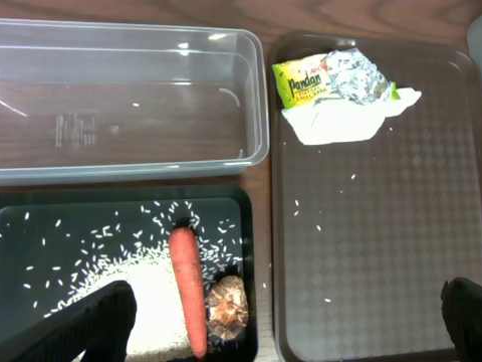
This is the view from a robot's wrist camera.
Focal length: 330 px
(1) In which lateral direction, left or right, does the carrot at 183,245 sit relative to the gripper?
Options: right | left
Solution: left
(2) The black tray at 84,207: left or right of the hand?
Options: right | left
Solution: left
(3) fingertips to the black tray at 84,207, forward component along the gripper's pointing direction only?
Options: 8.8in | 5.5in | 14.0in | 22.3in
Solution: 8.8in
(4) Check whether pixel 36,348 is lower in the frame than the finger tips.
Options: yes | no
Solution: yes
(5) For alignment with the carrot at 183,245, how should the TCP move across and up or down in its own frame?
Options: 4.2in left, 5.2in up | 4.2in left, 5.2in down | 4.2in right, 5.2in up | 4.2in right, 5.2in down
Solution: 4.2in left, 5.2in down
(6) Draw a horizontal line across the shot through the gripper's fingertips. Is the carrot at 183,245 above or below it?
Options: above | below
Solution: above
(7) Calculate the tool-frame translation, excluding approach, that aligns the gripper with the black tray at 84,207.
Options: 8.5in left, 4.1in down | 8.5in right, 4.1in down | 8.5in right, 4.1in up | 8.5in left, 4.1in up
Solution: 8.5in left, 4.1in down
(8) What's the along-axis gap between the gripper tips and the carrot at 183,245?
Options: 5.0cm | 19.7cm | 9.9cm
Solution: 19.7cm
